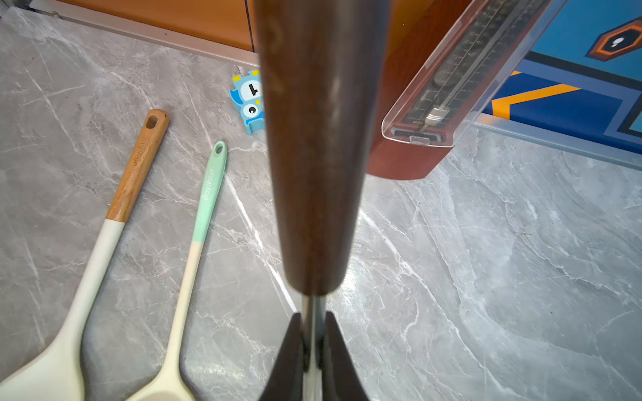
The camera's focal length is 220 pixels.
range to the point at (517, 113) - 0.35 meters
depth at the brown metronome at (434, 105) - 0.19 meters
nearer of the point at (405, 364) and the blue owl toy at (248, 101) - the point at (405, 364)
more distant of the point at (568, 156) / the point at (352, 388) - the point at (568, 156)
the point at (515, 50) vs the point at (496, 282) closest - the point at (515, 50)
